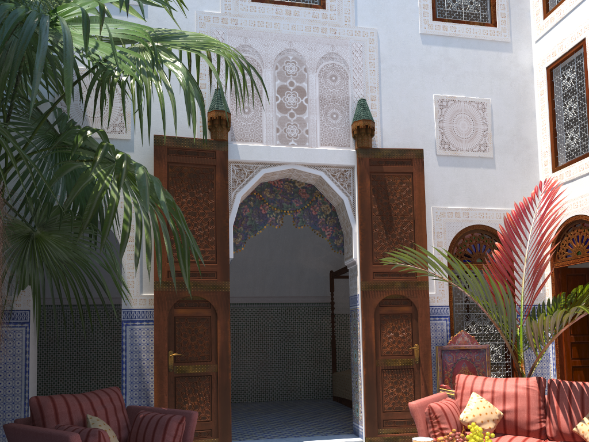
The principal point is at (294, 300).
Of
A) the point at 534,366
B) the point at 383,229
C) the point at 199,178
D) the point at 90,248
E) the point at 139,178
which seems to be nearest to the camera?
the point at 139,178

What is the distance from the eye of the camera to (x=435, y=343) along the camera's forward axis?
4319 millimetres

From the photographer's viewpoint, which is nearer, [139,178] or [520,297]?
[139,178]

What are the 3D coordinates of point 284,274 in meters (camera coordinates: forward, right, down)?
(6.94, -0.14, -0.36)

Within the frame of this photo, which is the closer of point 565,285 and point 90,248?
point 90,248

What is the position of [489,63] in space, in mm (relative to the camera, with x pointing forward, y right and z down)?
(4625, 1793, -2180)

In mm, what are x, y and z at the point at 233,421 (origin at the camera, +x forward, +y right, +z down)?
(5224, -635, 1253)

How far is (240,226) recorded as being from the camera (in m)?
4.36

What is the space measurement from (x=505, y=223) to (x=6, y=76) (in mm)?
3251

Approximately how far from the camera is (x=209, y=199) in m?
3.96

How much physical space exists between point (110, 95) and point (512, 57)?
385cm

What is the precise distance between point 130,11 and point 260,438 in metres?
3.23

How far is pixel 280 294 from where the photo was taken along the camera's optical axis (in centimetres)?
691

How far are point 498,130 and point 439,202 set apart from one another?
919 millimetres

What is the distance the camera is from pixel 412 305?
420 cm

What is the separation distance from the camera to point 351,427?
4733 millimetres

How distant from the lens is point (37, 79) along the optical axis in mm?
1808

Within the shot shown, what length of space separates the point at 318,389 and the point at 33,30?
5.67 metres

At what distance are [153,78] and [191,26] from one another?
1894mm

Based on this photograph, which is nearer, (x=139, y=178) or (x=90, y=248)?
(x=139, y=178)

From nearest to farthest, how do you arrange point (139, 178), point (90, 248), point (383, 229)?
point (139, 178) → point (90, 248) → point (383, 229)

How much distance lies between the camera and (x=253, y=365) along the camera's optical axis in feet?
22.2

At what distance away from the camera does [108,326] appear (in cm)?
646
